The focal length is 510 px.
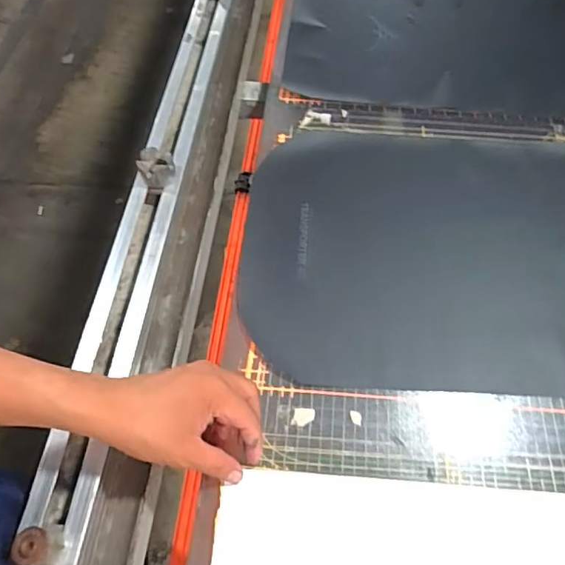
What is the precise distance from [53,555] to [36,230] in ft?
4.465

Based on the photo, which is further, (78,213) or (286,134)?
(78,213)

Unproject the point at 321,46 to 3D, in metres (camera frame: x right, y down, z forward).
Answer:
(0.058, -0.352, 0.738)

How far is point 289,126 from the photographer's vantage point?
0.643m

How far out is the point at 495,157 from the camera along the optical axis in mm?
579

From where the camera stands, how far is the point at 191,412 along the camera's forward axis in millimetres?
394

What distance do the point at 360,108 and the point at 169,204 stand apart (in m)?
0.287

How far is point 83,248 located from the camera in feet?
5.068

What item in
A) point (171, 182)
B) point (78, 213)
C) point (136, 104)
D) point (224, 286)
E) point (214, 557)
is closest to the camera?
point (214, 557)

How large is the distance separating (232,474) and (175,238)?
0.251 metres

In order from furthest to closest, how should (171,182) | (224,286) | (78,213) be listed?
(78,213)
(224,286)
(171,182)

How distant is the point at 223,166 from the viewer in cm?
63.6

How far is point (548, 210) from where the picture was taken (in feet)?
1.797

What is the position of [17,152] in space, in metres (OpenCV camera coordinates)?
(-0.860, -0.424, 1.694)

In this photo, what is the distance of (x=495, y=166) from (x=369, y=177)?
149 mm

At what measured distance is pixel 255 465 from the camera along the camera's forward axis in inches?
17.42

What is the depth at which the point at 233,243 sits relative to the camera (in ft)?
2.830

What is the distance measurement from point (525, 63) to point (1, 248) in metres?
1.485

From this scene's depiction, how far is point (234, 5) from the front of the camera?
75.3 cm

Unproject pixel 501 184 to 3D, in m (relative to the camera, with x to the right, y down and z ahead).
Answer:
(0.251, -0.113, 0.563)

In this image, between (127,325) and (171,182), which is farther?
(171,182)

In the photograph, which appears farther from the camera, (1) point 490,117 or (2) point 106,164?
(2) point 106,164

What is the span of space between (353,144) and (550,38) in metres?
0.388
